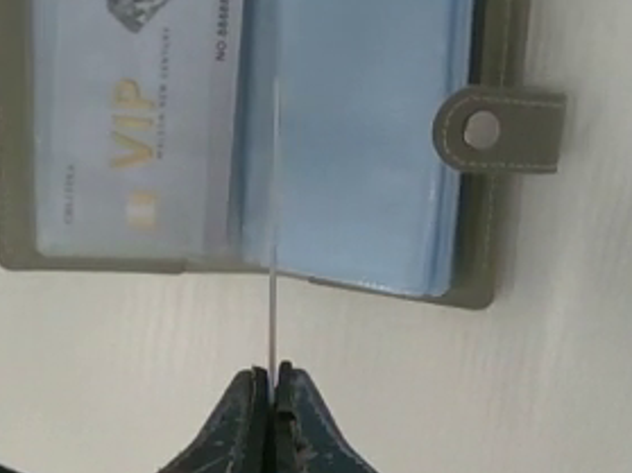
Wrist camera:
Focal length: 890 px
i need the depth for pixel <143, 458>
Answer in centimeters. Reply in plain English.
=> 32.2 cm or so.
How far would I have to move to get from pixel <605, 270> to the open card holder at <354, 112> in a straight line (centimeters)? Reply in plain English.
=> The distance is about 8.2 cm.
Where along the depth axis is the open card holder at <354, 112>, counting from the camera (centimeters)? Reply in plain English.
=> The camera is 25.3 cm from the open card holder at <354, 112>.
Work out how far pixel <581, 238> is from the camera's viewpoint. Answer in centimeters. Reply in plain English.
=> The camera is 24.7 cm from pixel <581, 238>.
Distance from camera to pixel <26, 408> minus distance to pixel <75, 148>: what is it (centimeters)? Reply in plain English.
=> by 7.5 cm
Assess if pixel <336, 394> is at a larger distance from the camera than pixel <605, 270>. Return a boolean.
=> true
Tell me the distance from the camera to pixel <599, 112>. Answer in centimeters. Reply in plain English.
=> It's about 23.9 cm away.
